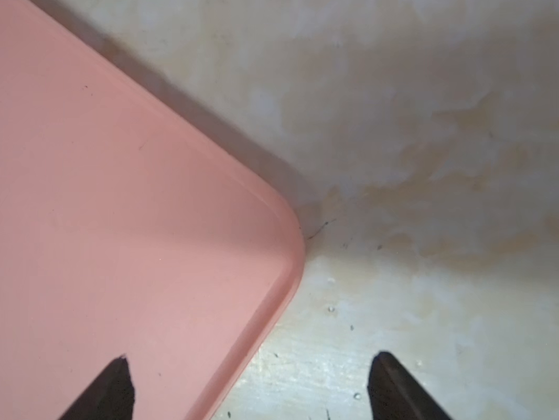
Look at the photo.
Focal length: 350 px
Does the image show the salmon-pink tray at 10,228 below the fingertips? no
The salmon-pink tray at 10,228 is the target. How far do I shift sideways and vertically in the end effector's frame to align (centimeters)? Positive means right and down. [-14.0, 3.4]
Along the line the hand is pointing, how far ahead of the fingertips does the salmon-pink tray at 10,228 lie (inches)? 4.4
